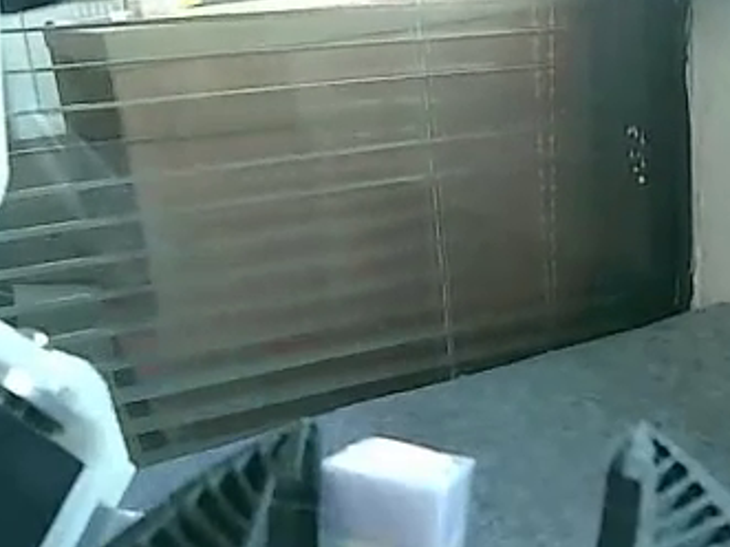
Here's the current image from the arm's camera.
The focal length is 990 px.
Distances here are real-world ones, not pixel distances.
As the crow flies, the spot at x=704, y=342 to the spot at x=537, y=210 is 14.6cm.
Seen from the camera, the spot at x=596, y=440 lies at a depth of 55.2cm.
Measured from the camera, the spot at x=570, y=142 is 69.8cm away.
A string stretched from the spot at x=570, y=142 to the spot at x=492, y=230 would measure 8.3cm.
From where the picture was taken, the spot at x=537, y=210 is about 70.4cm away.
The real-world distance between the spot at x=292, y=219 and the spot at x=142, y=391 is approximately 14.7cm.
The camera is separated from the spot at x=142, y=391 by 64.4cm.
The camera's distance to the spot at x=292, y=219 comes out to 65.3cm.
